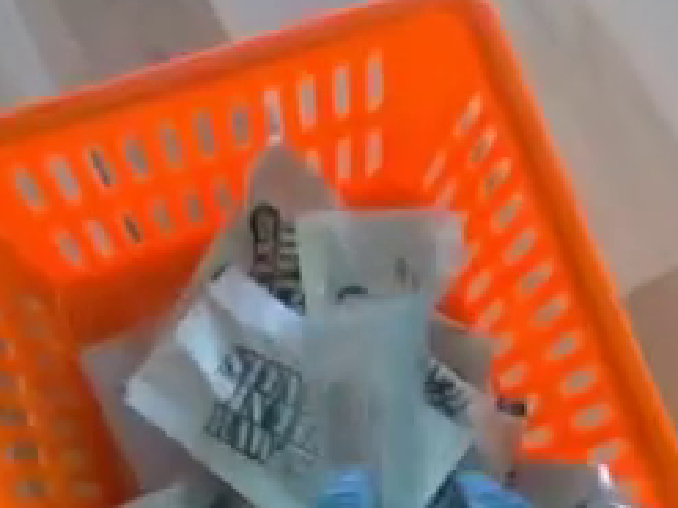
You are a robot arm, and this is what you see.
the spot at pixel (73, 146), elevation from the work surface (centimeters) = 5.0
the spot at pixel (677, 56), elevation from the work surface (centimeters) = 0.0
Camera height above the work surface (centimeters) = 20.4
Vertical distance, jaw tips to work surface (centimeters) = 9.4
